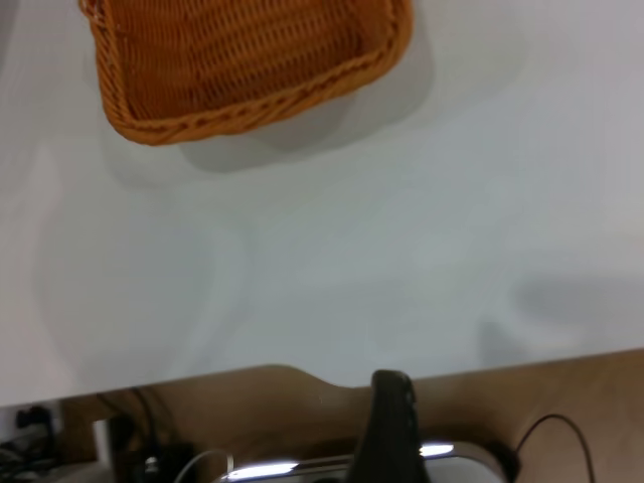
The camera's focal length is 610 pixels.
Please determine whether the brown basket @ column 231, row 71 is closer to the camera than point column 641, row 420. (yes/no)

no

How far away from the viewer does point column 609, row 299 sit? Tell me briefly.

38.9 centimeters or so.

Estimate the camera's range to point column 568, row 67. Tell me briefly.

About 40.6 centimeters from the camera.

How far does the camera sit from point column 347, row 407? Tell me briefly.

43.2 centimeters from the camera.

